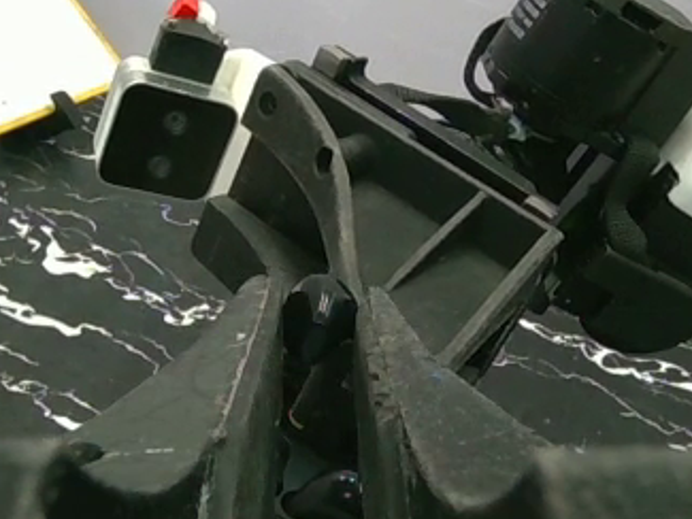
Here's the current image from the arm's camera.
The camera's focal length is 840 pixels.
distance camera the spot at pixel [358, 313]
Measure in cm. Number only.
12.9
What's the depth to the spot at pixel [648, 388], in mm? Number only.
558
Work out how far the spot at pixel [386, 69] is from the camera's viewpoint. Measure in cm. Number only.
68.4
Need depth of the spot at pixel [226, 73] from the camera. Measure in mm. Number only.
292
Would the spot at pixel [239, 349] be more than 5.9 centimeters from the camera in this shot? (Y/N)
Y
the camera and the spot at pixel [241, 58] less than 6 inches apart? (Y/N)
N
